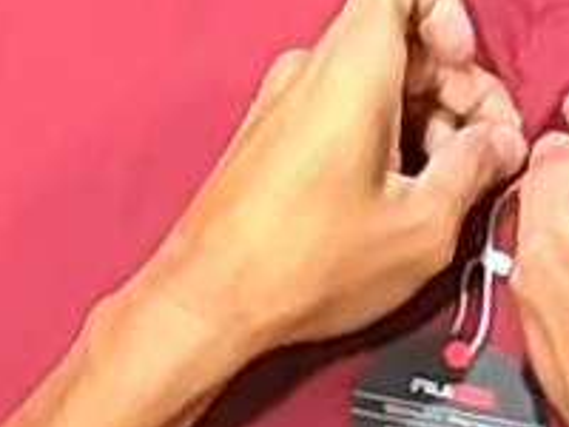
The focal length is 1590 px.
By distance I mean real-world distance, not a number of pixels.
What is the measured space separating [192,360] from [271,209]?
0.050 meters

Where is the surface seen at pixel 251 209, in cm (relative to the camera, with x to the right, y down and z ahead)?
(-0.9, -0.1, 45.3)

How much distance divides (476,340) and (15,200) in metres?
0.163

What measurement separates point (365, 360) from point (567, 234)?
75 mm

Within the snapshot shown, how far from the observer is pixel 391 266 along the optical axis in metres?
0.461

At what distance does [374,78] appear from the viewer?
472 mm

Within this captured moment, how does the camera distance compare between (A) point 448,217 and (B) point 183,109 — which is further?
(B) point 183,109

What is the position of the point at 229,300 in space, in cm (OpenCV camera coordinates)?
(-1.5, 2.4, 44.1)

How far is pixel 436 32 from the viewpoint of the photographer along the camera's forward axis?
50.3cm

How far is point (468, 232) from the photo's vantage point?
51.0 cm

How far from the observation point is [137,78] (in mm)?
557

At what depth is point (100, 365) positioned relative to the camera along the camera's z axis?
43.7 centimetres

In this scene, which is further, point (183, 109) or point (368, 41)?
point (183, 109)

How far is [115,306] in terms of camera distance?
1.489 feet

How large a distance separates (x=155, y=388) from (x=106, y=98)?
151 mm

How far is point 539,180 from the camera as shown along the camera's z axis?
496 mm

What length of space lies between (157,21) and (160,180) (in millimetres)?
58

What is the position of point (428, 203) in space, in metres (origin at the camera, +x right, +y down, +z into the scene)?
(0.043, -0.003, 0.474)

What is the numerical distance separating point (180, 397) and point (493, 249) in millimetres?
131

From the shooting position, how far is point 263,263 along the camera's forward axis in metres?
0.445
